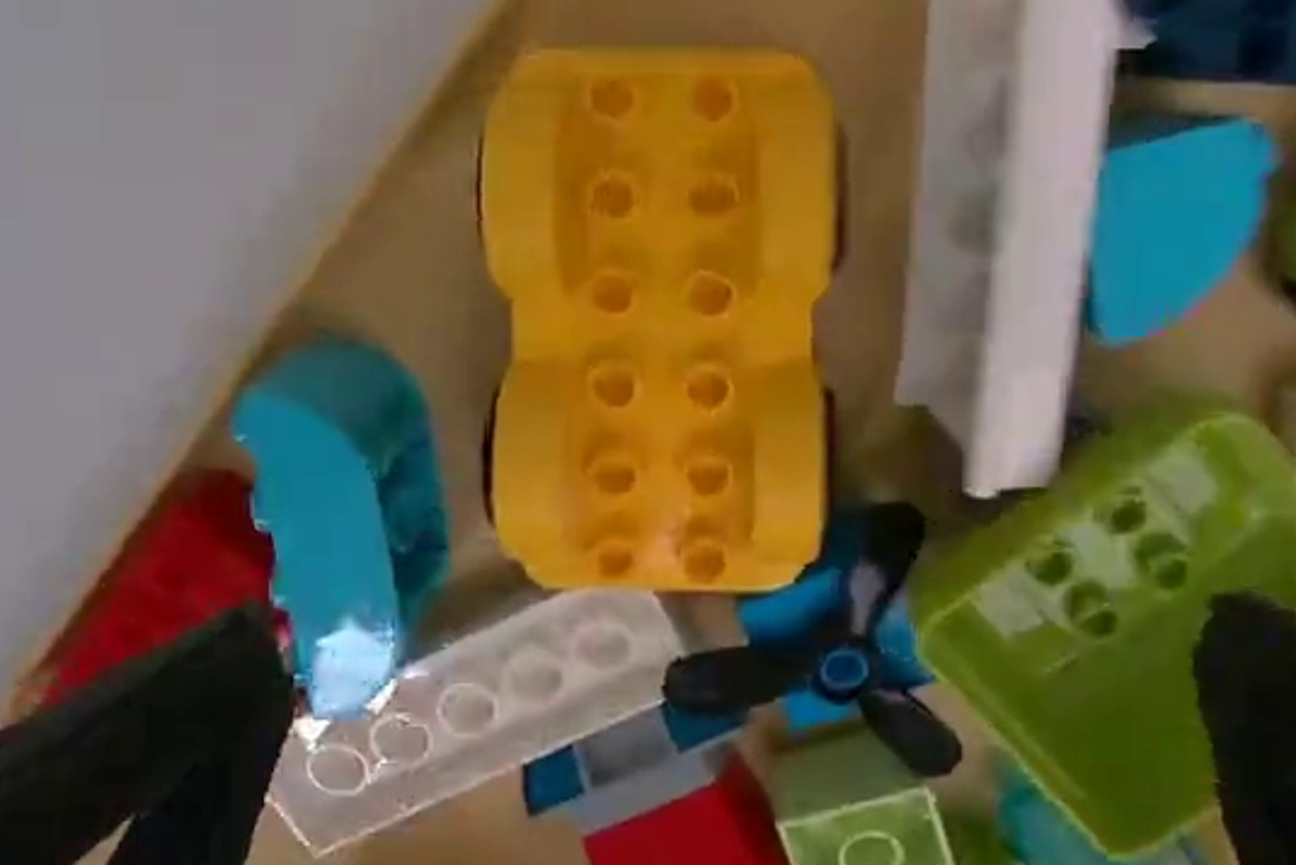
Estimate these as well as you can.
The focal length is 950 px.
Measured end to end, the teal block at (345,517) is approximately six centimetres.
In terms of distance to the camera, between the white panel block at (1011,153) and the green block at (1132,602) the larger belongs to the green block.
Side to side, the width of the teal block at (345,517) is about three centimetres.
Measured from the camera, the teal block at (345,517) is sixteen centimetres away.
